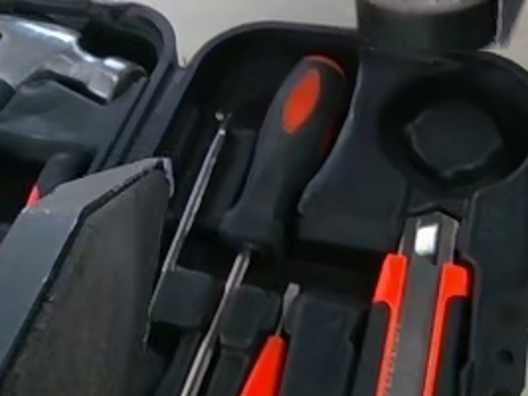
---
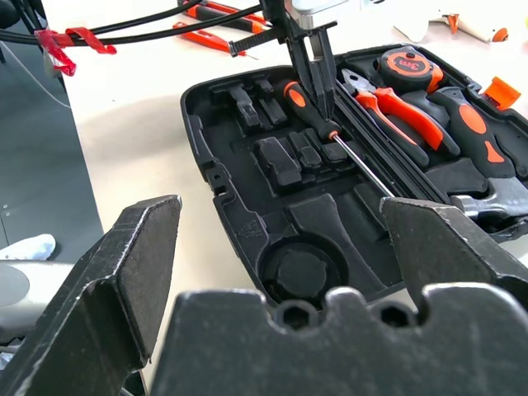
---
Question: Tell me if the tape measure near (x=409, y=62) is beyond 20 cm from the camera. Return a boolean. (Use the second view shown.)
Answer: true

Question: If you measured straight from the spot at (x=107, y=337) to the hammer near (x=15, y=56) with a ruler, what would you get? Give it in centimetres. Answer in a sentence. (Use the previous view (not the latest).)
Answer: The actual distance between the spot at (x=107, y=337) and the hammer near (x=15, y=56) is close to 26.3 cm.

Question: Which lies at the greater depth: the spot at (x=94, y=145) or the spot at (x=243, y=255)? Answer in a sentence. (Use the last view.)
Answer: Of the spot at (x=94, y=145) and the spot at (x=243, y=255), the more remote from the camera is the spot at (x=94, y=145).

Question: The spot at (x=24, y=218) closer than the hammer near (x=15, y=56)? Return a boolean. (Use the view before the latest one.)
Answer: true

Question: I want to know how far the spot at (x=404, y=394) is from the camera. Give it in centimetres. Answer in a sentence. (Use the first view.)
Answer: The camera sees the spot at (x=404, y=394) at a depth of 22.3 cm.

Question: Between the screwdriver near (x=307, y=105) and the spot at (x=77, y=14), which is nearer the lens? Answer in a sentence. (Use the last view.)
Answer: Measured from the camera, the closer of the spot at (x=77, y=14) and the screwdriver near (x=307, y=105) is the screwdriver near (x=307, y=105).

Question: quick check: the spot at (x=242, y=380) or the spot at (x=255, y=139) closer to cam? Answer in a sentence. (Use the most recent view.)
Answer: When the spot at (x=242, y=380) and the spot at (x=255, y=139) are compared by distance to the camera, the closer is the spot at (x=242, y=380).

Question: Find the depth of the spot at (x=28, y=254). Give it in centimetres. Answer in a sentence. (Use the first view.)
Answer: The spot at (x=28, y=254) has a depth from the camera of 7.5 cm.

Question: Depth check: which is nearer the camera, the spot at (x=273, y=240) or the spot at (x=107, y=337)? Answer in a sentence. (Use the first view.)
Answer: For the spot at (x=273, y=240) versus the spot at (x=107, y=337), closer to the camera is the spot at (x=107, y=337).

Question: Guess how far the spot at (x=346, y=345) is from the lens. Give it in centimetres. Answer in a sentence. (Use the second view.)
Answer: In camera coordinates, the spot at (x=346, y=345) has a depth of 4.3 cm.

